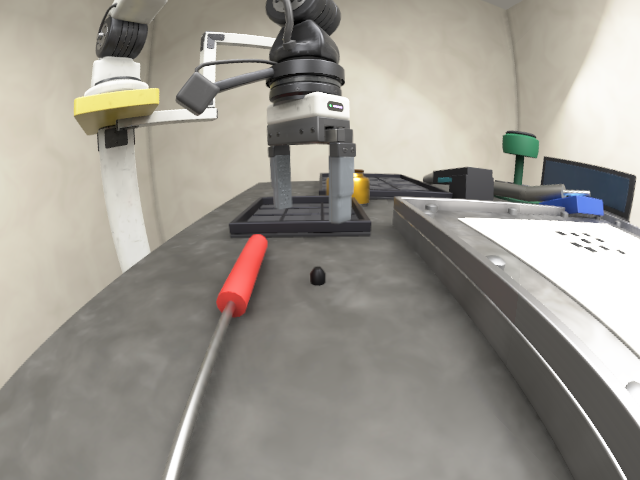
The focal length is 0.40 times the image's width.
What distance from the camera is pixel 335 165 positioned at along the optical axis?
18.7 cm

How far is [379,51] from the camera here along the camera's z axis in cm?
172.7

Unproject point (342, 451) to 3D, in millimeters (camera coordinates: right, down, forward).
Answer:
(11, 103, 94)

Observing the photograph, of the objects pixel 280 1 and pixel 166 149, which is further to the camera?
pixel 166 149

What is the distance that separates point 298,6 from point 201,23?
255.0cm

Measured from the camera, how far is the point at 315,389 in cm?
13.4

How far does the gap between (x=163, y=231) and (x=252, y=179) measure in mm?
1119

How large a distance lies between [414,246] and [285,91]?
9.95 inches

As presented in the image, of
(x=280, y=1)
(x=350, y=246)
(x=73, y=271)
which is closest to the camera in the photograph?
(x=280, y=1)

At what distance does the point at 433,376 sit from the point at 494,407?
46mm

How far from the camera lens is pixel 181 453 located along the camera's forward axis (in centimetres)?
7.4

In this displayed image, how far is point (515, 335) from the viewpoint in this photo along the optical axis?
0.125 meters

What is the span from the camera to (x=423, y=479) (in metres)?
0.074

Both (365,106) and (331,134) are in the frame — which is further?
(365,106)

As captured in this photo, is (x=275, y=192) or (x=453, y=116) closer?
(x=275, y=192)

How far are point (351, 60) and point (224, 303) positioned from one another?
223.5 centimetres

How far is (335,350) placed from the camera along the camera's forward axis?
16.6 cm

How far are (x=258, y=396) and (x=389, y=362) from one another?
0.086 metres

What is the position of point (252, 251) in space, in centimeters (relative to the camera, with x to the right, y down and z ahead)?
(-7.4, 1.3, 27.2)

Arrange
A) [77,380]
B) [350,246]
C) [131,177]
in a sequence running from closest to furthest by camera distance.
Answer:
1. [77,380]
2. [350,246]
3. [131,177]

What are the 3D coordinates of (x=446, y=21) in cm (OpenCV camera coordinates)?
(118.7, -205.1, 156.4)

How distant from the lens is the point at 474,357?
145 millimetres

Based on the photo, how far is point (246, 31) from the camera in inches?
64.84
